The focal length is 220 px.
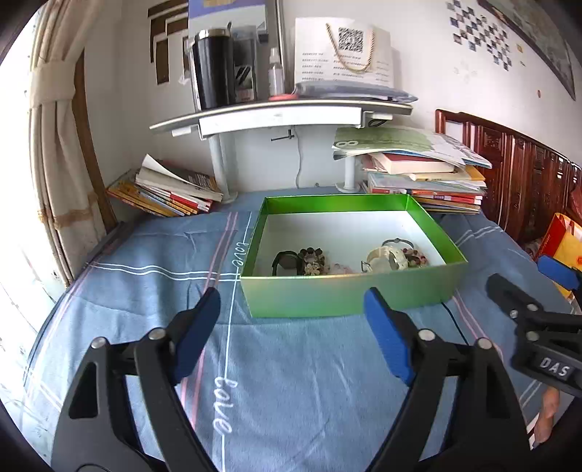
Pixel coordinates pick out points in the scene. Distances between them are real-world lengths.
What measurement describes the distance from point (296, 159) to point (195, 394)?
1.971 feet

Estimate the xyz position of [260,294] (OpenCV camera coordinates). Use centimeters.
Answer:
(-3.4, 7.1, 24.2)

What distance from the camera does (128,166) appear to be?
544mm

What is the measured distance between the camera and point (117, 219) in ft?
1.61

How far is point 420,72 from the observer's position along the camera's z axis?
479mm

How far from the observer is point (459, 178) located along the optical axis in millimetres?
385

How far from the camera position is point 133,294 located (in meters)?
0.30

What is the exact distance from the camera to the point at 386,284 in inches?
8.97

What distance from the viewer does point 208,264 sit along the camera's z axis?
0.36 m

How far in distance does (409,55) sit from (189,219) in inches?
31.04

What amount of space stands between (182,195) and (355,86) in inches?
17.53

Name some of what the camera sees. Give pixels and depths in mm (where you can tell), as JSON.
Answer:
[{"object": "white shelf", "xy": [276, 116], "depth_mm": 298}, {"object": "cream bracelet", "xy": [386, 259]}, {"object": "blue striped cloth", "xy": [146, 276], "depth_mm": 334}, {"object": "green box", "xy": [349, 294], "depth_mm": 237}, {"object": "black band", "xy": [286, 262]}, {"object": "black tumbler", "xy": [213, 69], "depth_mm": 294}]

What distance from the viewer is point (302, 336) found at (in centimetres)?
24.3

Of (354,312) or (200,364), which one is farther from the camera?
(354,312)

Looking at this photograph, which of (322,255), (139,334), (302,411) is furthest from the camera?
(322,255)

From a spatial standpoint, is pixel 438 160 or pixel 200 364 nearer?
pixel 200 364

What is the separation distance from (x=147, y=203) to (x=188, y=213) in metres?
0.13

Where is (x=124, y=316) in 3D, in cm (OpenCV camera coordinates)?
(-26.0, 13.5, 25.9)
